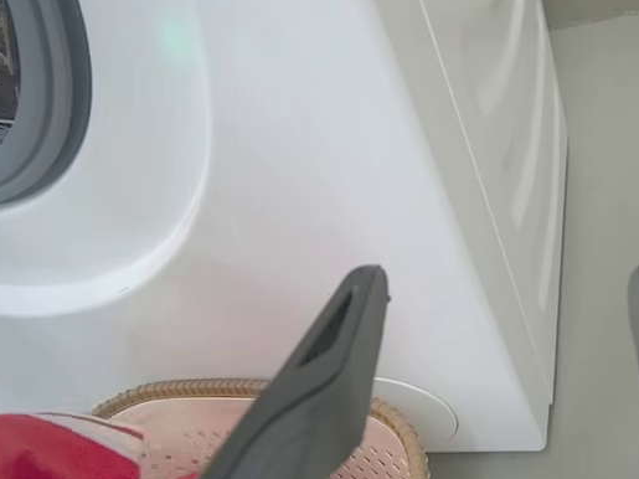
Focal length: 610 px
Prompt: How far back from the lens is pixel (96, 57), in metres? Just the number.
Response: 0.29

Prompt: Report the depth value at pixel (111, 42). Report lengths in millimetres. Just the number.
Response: 285

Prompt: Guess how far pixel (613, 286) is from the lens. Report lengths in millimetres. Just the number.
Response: 537

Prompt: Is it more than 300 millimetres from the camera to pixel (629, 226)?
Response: yes

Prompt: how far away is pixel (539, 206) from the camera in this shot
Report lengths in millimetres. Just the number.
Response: 499

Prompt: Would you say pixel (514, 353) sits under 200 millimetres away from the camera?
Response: no

